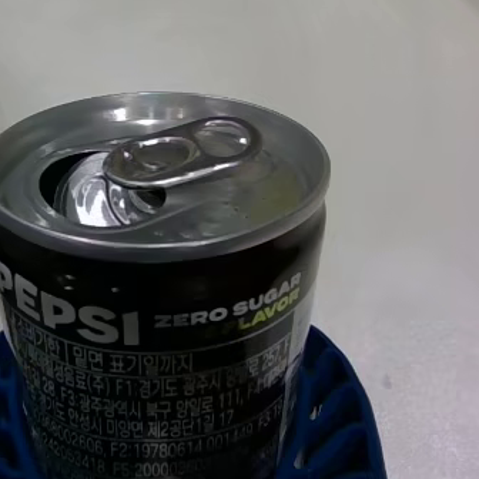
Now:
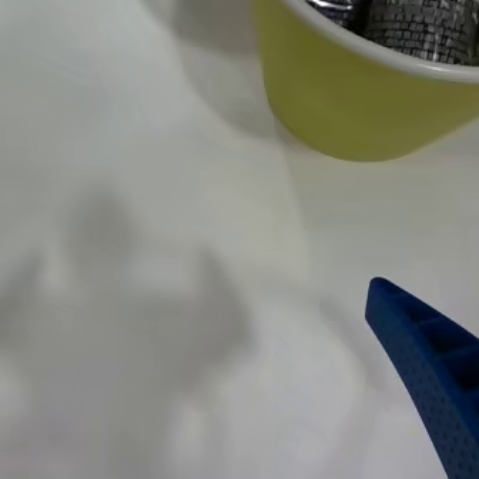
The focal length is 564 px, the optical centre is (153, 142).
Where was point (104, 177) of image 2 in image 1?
[192, 37]
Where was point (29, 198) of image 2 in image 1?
[96, 88]
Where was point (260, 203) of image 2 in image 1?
[409, 6]
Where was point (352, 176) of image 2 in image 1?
out of view
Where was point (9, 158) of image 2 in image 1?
[58, 54]
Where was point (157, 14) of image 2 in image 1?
out of view
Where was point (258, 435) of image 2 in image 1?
out of view
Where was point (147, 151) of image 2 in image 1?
out of view
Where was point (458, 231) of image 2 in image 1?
out of view
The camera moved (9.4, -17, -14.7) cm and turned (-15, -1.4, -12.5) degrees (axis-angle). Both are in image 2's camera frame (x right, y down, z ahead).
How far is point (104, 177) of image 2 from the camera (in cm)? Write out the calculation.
Match in image 1: (192, 37)
Lens distortion: small
With the camera's turn undone = (192, 37) rotated by (15, 1.4, 12.5) degrees = (251, -113)
Disparity in y = -113 - 177 = -290 px
Pixels from centre = -113 - 142 = -255 px
Depth = (focal length · move down - pixels from centre · move ahead) / disparity = (564 · (-17) - (-255) · (-14.7)) / (-290) = (-9588 - 3748.5) / (-290) = -13336.5 / (-290) = 46.0 cm
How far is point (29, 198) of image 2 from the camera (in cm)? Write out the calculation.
Match in image 1: (96, 88)
Lens distortion: small
With the camera's turn undone = (96, 88) rotated by (15, 1.4, 12.5) degrees = (137, -78)
Disparity in y = -78 - 198 = -276 px
Pixels from centre = -78 - 142 = -220 px
Depth = (focal length · move down - pixels from centre · move ahead) / disparity = (564 · (-17) - (-220) · (-14.7)) / (-276) = (-9588 - 3234) / (-276) = -12822 / (-276) = 46.5 cm
